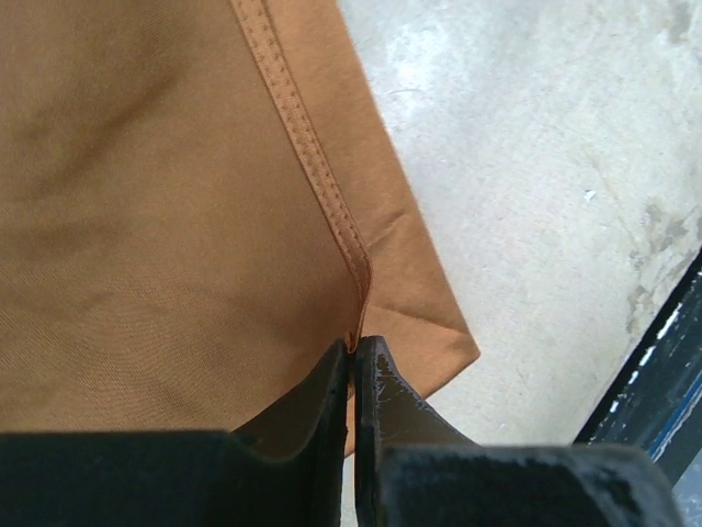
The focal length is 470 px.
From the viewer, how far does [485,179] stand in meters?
0.19

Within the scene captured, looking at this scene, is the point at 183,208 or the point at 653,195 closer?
the point at 183,208

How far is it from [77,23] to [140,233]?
0.06 meters

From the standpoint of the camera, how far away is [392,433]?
0.08m

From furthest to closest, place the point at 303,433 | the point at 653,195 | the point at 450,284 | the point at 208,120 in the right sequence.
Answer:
the point at 653,195, the point at 450,284, the point at 208,120, the point at 303,433

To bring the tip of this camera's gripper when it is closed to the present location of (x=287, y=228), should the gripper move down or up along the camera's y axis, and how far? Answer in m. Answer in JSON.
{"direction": "up", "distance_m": 0.038}

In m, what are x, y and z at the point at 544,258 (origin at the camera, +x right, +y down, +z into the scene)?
(0.089, -0.002, 0.211)

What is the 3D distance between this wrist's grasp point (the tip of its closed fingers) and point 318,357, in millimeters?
27

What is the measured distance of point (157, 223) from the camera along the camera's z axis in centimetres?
14.6

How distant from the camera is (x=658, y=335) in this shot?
0.26 metres

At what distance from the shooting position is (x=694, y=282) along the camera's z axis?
0.834 ft

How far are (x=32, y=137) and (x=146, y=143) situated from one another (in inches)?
1.04

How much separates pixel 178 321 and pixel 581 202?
17.5cm

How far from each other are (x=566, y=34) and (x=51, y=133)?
177 mm

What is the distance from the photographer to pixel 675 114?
8.20 inches

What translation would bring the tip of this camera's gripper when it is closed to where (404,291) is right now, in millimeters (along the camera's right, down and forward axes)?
(17, -16, 29)

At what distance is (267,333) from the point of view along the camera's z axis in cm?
16.5

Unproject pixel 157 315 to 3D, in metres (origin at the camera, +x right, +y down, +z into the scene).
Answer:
(-0.062, 0.017, 0.155)

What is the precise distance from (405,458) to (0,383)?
154 millimetres

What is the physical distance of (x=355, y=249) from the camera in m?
0.17

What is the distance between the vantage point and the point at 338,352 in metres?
0.13

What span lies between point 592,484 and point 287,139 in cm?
13.5

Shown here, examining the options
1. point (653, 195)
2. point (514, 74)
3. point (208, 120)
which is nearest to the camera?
point (208, 120)

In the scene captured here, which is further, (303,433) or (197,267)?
(197,267)

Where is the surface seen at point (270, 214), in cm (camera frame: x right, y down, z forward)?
(-2.6, -1.6, 15.4)

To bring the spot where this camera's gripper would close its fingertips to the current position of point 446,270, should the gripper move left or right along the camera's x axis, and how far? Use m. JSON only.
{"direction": "right", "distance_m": 0.037}

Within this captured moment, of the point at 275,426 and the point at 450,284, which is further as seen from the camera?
the point at 450,284
